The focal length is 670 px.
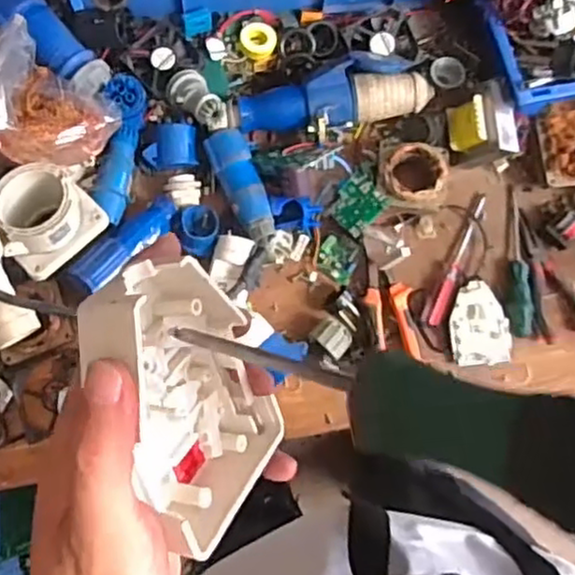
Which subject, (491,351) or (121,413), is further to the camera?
(491,351)

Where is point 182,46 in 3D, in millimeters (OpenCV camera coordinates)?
(-134, -308, 807)

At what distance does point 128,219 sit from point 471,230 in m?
0.417

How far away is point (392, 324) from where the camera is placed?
2.661 feet

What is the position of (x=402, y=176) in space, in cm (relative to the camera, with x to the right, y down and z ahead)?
(14.1, -14.3, 84.6)

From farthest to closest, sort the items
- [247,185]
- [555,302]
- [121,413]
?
1. [555,302]
2. [247,185]
3. [121,413]

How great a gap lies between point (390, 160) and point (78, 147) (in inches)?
14.42

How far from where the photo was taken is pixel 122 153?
782mm

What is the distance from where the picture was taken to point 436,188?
0.798 m

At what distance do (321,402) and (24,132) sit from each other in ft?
1.492

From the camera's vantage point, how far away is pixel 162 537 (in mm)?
232

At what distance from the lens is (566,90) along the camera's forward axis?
2.611 feet

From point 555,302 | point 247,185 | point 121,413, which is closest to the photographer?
point 121,413

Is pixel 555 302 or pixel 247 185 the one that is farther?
pixel 555 302

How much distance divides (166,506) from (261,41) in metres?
0.704

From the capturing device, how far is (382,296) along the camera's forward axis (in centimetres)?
81.2

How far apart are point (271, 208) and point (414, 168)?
0.628 ft

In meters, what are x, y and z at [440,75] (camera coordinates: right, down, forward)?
(0.195, -0.276, 0.854)

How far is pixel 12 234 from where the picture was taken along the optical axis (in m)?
0.670

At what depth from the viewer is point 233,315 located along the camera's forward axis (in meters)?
0.262

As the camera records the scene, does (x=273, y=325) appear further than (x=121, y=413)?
Yes

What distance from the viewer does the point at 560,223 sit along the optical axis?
0.835m

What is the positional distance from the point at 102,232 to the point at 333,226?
28.1 centimetres
